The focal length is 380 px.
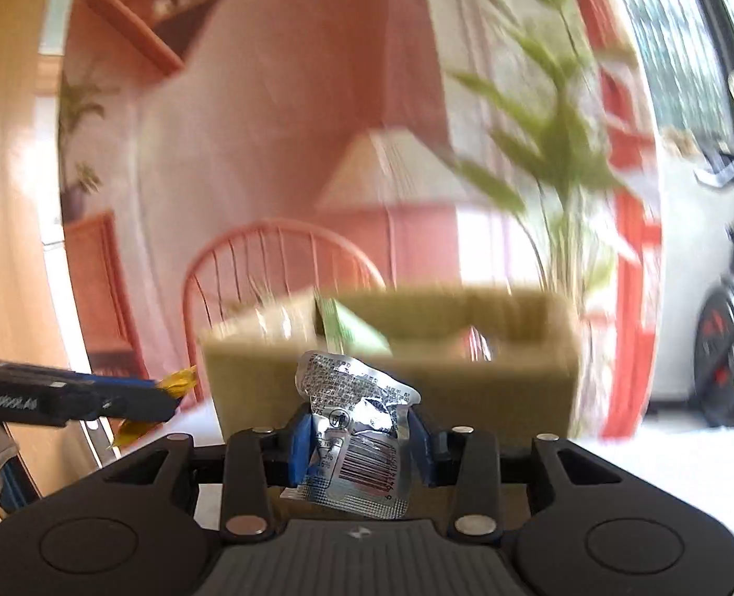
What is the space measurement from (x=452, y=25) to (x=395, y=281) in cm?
45.1

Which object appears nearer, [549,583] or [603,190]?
[549,583]

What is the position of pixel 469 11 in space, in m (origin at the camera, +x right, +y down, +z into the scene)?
(0.175, -0.485, 0.515)

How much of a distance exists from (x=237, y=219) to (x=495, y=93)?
1.577ft

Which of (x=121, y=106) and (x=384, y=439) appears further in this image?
(x=121, y=106)

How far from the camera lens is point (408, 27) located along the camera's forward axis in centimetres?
53.7

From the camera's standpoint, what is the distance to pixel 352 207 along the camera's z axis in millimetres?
619

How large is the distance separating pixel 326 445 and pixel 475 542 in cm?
7.5

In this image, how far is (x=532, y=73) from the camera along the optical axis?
528 mm

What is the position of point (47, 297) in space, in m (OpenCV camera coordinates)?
(-1.012, -0.016, 0.943)

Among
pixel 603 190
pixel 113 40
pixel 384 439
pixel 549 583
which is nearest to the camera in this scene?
pixel 549 583

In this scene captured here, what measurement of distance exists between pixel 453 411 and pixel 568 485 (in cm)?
17.1

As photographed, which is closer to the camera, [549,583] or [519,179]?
[549,583]

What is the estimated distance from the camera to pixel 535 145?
1.830 feet

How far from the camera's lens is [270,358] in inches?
10.88

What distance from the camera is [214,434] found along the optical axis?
0.563 metres

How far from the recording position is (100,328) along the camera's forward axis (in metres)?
0.745

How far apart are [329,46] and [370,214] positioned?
0.303 m

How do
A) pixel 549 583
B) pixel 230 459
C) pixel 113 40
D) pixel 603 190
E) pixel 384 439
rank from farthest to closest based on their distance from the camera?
pixel 113 40
pixel 603 190
pixel 384 439
pixel 230 459
pixel 549 583

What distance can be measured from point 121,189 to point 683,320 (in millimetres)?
1932

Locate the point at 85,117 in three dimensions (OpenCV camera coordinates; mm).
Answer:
(-626, -420, 647)

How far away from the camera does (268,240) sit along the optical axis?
0.649 m

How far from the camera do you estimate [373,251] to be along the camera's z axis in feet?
2.074
